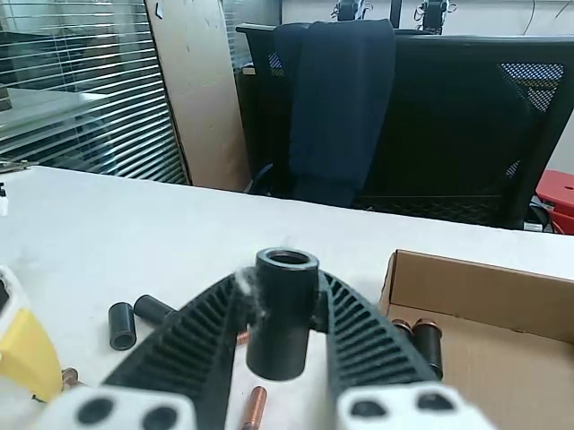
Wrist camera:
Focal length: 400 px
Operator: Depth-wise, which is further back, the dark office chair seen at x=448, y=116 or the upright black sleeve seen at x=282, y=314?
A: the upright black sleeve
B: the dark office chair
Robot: B
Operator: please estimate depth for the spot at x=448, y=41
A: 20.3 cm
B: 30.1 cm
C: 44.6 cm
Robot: C
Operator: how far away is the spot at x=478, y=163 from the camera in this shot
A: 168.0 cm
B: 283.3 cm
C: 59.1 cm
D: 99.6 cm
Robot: C
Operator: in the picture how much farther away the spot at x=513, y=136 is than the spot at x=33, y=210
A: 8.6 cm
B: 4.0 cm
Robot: A
